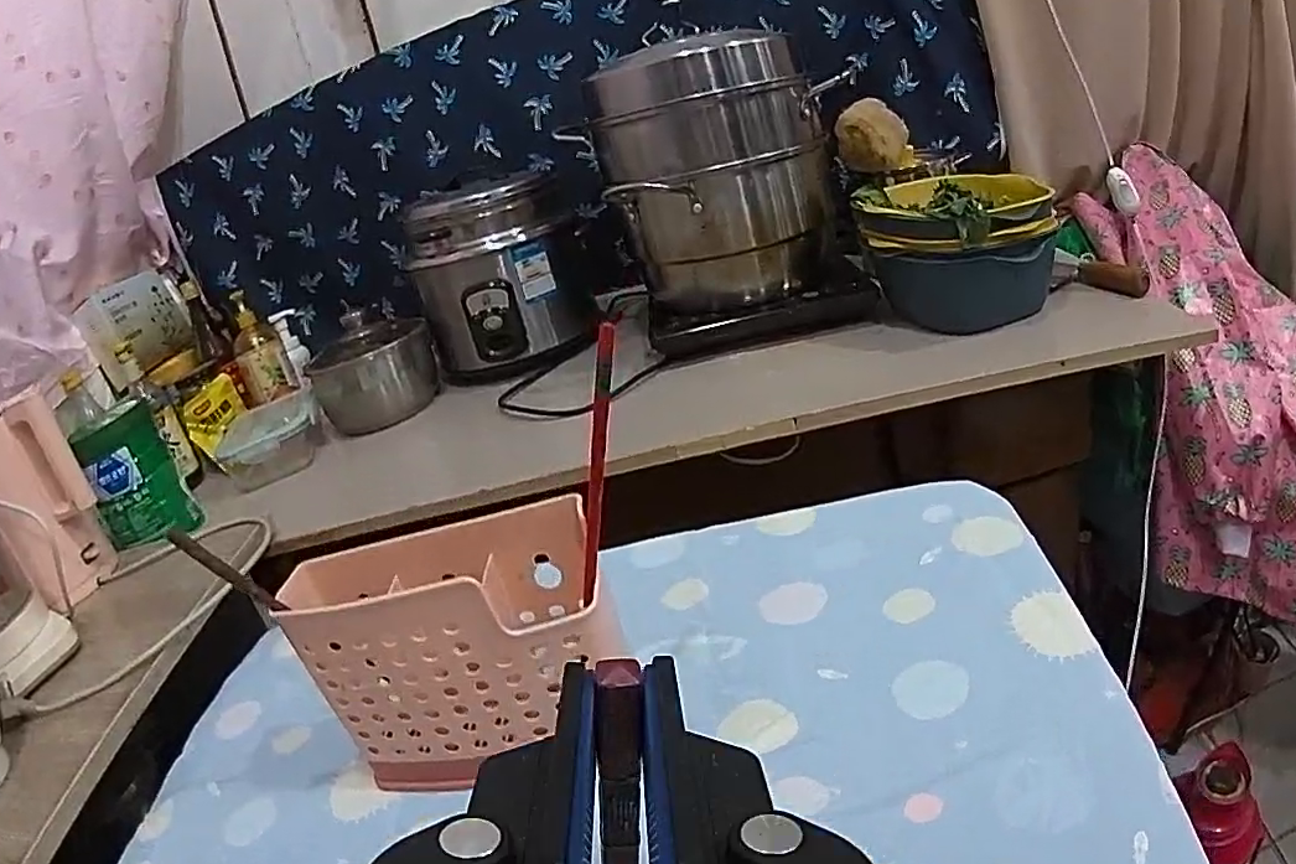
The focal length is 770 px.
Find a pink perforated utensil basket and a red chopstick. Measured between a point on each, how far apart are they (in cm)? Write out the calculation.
Pink perforated utensil basket: pixel (440, 641), depth: about 39.6 cm
Red chopstick: pixel (605, 334), depth: about 39.5 cm
Gap in the image plane: about 18.4 cm
Depth gap = 39.6 - 39.5 = 0.1 cm
Total distance = sqrt(gap in the image plane^2 + depth gap^2) = sqrt(18.4^2 + 0.1^2) = 18.4 cm
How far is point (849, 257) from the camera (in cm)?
95.9
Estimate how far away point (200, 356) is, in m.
1.14
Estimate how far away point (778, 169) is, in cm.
79.9
